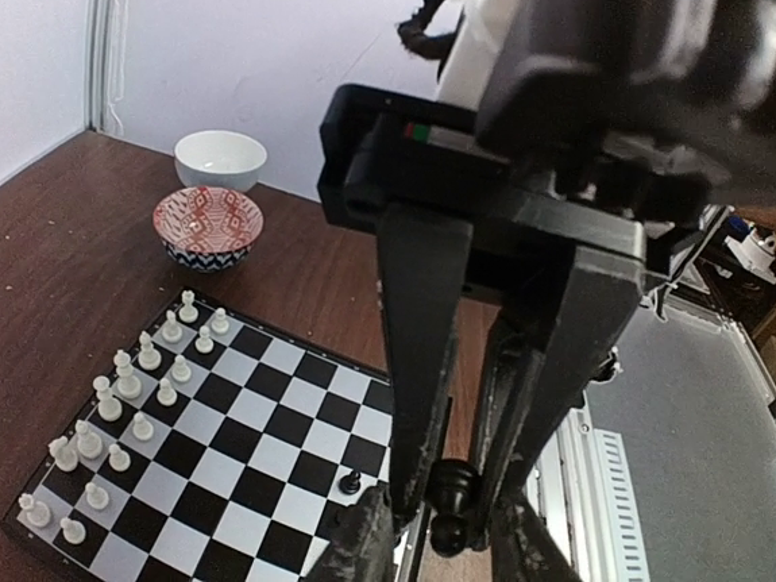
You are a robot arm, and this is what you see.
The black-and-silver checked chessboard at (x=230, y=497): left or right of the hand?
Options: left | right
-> left
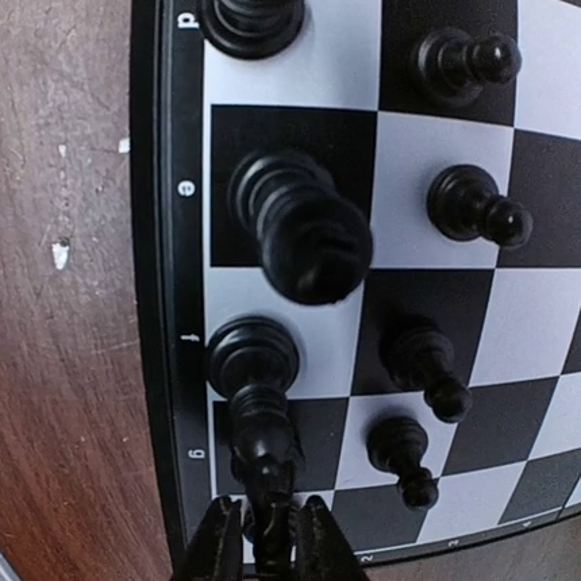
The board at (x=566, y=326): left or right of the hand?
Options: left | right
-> right
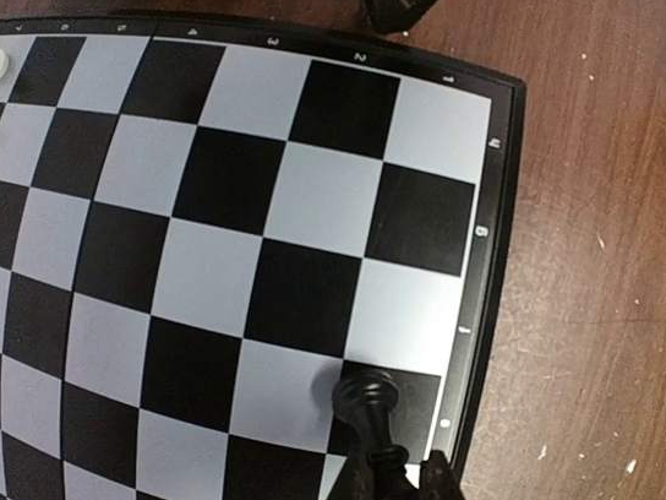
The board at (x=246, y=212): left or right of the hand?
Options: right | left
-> left
